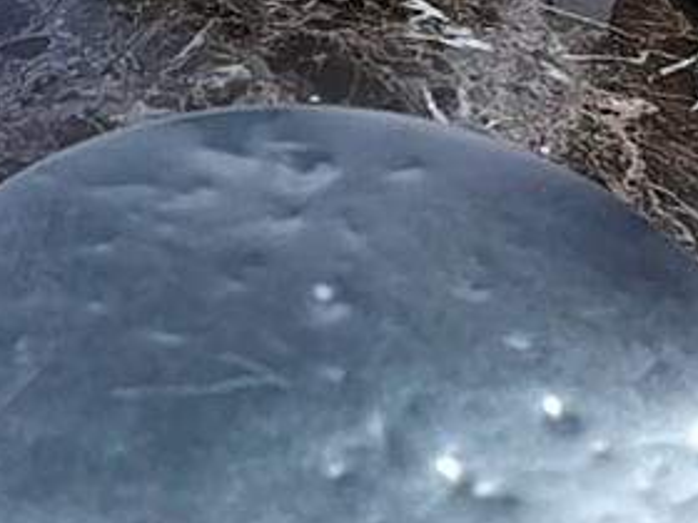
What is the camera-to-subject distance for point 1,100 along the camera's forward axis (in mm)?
224

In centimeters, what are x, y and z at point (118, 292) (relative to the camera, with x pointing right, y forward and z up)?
(-2.0, 7.3, -0.3)

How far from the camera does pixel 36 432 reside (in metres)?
0.060

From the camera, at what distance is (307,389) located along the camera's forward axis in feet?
0.219

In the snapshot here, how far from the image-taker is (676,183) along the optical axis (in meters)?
0.220

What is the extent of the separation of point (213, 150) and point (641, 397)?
50 mm

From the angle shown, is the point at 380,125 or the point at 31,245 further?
the point at 380,125

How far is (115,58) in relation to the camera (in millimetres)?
246

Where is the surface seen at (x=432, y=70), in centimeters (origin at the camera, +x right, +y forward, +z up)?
(2.5, 25.4, 5.7)

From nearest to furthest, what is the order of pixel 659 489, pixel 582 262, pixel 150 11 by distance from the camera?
pixel 659 489 < pixel 582 262 < pixel 150 11

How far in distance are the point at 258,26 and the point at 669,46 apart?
0.147 m

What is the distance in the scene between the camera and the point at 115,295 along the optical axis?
0.238ft

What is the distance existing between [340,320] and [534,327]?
0.017m

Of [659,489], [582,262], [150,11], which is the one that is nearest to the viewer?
[659,489]

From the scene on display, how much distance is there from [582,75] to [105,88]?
147 mm

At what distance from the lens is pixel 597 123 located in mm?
240

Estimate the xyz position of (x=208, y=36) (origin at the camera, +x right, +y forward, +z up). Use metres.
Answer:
(-0.044, 0.261, 0.071)

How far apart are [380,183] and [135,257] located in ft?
0.088

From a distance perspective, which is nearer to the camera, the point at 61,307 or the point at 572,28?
the point at 61,307

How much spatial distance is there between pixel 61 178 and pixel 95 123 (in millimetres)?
140

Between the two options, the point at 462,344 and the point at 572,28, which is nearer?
the point at 462,344

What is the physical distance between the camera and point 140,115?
0.221m

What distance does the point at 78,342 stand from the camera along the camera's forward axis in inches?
2.67
